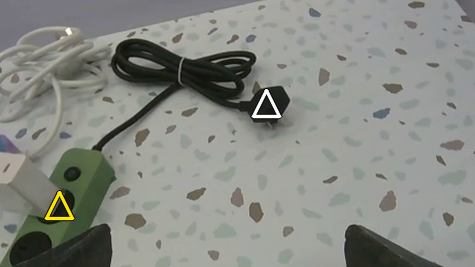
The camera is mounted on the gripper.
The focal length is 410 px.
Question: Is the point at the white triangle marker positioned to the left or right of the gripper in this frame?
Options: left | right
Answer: right

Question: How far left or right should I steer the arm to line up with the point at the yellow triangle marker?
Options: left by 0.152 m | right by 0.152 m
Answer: left by 0.152 m

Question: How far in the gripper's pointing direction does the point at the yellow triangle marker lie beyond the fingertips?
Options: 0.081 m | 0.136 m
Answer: 0.136 m

